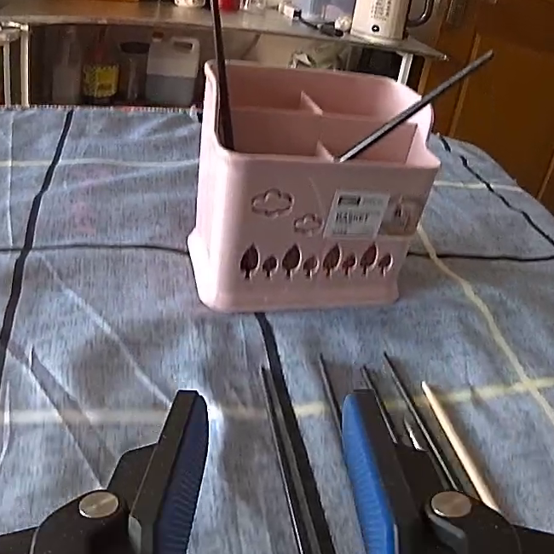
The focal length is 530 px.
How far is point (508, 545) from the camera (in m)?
0.067
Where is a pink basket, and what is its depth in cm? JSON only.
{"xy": [292, 224], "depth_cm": 32.1}
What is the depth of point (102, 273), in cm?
34.7
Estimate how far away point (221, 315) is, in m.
0.334
